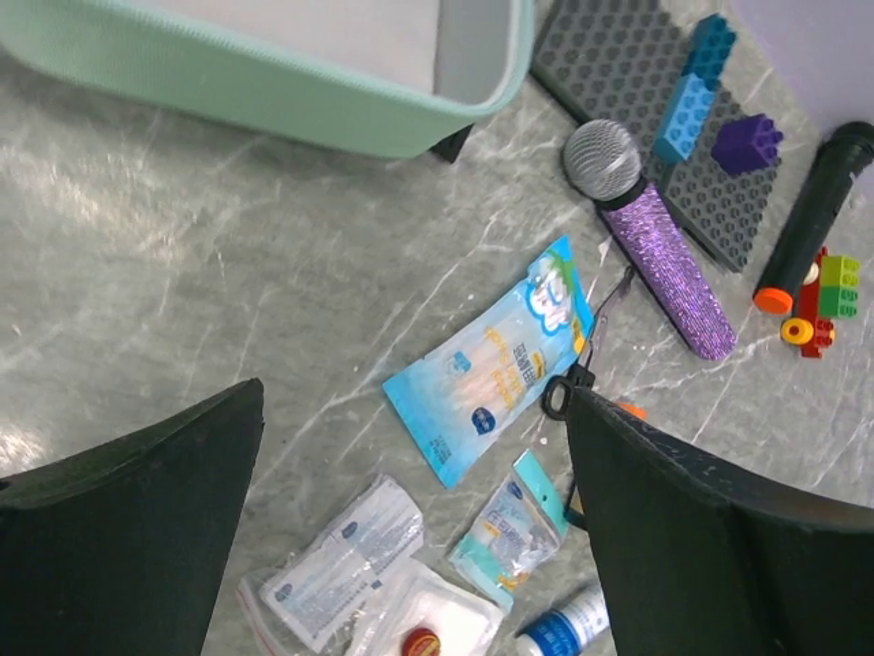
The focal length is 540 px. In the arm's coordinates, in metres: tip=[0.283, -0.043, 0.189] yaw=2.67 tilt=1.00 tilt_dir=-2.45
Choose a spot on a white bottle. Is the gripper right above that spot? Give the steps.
White bottle: pixel (568, 629)
Where the gripper would land: (262, 362)
Gap right in the picture ≈ 0.220 m
Gap up in the picture ≈ -0.202 m
Picture right, in the arm's axes = (cos(yaw), sin(yaw)) = (cos(2.67), sin(2.67)) = (-0.891, 0.454)
Picture up, in the arm's axes = (-sin(yaw), cos(yaw)) = (-0.454, -0.891)
Move = gap right × picture right + gap up × picture up = 0.220 × (-0.891, 0.454) + (-0.202) × (-0.454, -0.891) = (-0.104, 0.280) m
Target = tip + move = (0.283, -0.043) + (-0.104, 0.280) = (0.179, 0.237) m
Length of the move = √((-0.104)² + 0.280²) = 0.299 m
Lined up (within 0.02 m)? 0.299 ≥ 0.02, so no
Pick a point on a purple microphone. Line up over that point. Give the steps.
Purple microphone: pixel (602, 156)
Where the gripper would land: (262, 362)
Gap right in the picture ≈ 0.218 m
Gap up in the picture ≈ 0.141 m
Picture right, in the arm's axes = (cos(yaw), sin(yaw)) = (cos(2.67), sin(2.67)) = (-0.891, 0.454)
Picture up, in the arm's axes = (-sin(yaw), cos(yaw)) = (-0.454, -0.891)
Move = gap right × picture right + gap up × picture up = 0.218 × (-0.891, 0.454) + 0.141 × (-0.454, -0.891) = (-0.258, -0.027) m
Target = tip + move = (0.283, -0.043) + (-0.258, -0.027) = (0.025, -0.070) m
Length of the move = √((-0.258)² + (-0.027)²) = 0.259 m
Lined up to begin with (within 0.02 m)? 0.259 ≥ 0.02, so no
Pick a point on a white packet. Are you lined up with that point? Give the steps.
White packet: pixel (417, 600)
Where the gripper would land: (262, 362)
Gap right in the picture ≈ 0.095 m
Gap up in the picture ≈ -0.154 m
Picture right, in the arm's axes = (cos(yaw), sin(yaw)) = (cos(2.67), sin(2.67)) = (-0.891, 0.454)
Picture up, in the arm's axes = (-sin(yaw), cos(yaw)) = (-0.454, -0.891)
Move = gap right × picture right + gap up × picture up = 0.095 × (-0.891, 0.454) + (-0.154) × (-0.454, -0.891) = (-0.015, 0.180) m
Target = tip + move = (0.283, -0.043) + (-0.015, 0.180) = (0.268, 0.137) m
Length of the move = √((-0.015)² + 0.180²) = 0.181 m
Lined up (within 0.02 m)? 0.181 ≥ 0.02, so no
